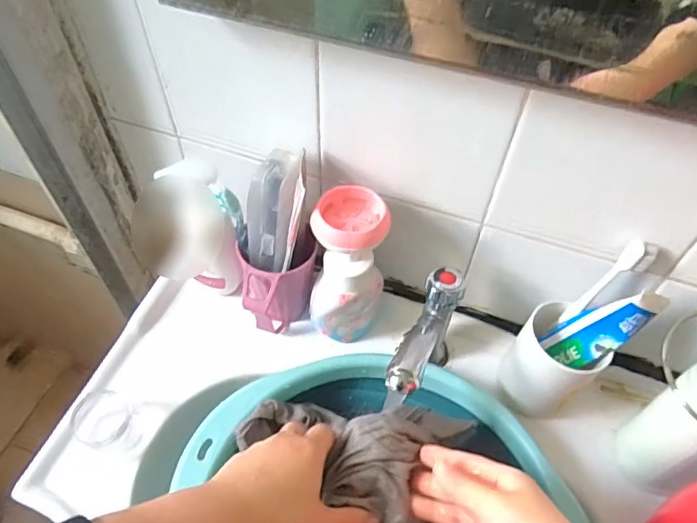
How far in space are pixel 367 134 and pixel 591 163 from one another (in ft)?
0.58

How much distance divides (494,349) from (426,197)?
19.3 cm

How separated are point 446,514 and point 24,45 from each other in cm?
50.0

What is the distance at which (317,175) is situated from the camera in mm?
496

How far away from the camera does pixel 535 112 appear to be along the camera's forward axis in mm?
370

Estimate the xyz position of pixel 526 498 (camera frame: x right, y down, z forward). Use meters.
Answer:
(0.105, 0.139, 0.317)

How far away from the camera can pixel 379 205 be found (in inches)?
18.07

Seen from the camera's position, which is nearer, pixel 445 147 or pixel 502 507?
pixel 502 507

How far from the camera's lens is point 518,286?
0.52 meters

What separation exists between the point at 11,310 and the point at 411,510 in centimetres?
136.5

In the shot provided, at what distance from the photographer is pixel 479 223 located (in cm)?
47.3

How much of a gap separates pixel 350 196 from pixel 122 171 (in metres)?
0.30

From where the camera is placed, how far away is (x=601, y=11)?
0.915 ft

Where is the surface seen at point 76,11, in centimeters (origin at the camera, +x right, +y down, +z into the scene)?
(-23.5, -21.6, 46.2)

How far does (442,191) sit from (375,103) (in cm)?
9.7

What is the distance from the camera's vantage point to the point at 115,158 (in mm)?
593

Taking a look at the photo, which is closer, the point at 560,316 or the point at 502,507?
the point at 502,507

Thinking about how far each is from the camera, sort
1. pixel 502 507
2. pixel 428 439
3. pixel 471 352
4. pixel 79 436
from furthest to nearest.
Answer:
pixel 471 352 → pixel 79 436 → pixel 428 439 → pixel 502 507

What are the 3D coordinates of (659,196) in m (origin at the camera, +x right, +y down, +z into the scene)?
(0.227, -0.047, 0.393)

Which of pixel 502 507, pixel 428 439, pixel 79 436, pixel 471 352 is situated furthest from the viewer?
pixel 471 352

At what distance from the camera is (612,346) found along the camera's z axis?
451 mm

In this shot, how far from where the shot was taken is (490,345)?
1.859 feet

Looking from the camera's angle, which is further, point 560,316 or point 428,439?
point 560,316
